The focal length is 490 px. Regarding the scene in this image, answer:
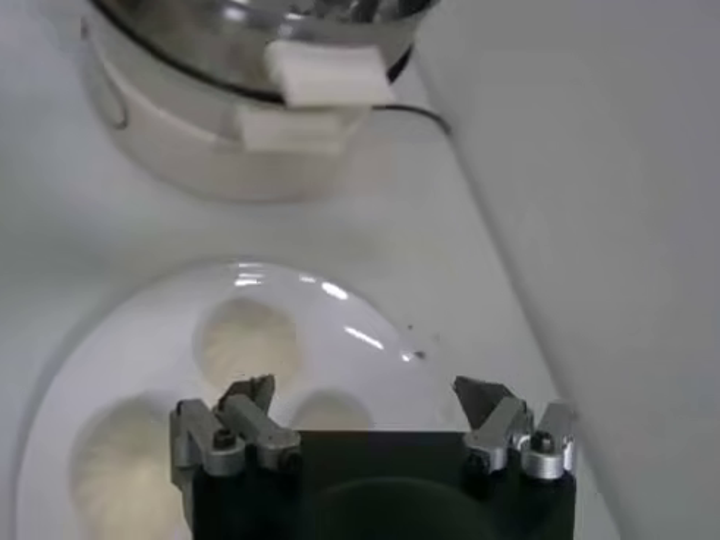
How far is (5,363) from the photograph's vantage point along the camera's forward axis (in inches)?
13.34

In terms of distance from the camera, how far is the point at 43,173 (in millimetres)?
419

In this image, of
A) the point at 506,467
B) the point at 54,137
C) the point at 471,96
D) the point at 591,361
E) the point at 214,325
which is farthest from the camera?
the point at 471,96

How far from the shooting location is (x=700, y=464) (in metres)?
0.40

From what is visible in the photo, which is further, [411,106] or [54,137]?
[411,106]

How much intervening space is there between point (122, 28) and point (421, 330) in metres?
0.35

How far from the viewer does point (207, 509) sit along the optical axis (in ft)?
0.42

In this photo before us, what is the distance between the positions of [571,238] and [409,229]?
16.4 cm

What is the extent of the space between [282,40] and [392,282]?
0.26 m

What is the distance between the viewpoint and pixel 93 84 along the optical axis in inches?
18.97

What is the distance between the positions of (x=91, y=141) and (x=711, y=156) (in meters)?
0.54

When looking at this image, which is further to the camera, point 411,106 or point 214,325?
point 411,106

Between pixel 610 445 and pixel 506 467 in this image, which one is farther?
pixel 610 445

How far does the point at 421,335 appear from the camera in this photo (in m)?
0.47

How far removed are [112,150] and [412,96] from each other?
0.38m

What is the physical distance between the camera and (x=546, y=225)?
52.4 cm

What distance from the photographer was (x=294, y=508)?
12.8 cm

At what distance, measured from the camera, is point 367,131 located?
1.919 feet

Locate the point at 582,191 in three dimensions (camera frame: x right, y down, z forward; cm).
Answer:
(21.9, -7.7, 48.6)

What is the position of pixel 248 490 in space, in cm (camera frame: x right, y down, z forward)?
(-3.1, 6.2, 13.4)

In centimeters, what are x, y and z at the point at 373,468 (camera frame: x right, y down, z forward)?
(0.4, 6.0, 14.5)

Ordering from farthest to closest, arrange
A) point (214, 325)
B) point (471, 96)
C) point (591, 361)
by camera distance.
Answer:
point (471, 96) → point (591, 361) → point (214, 325)

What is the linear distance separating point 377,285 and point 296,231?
96 mm
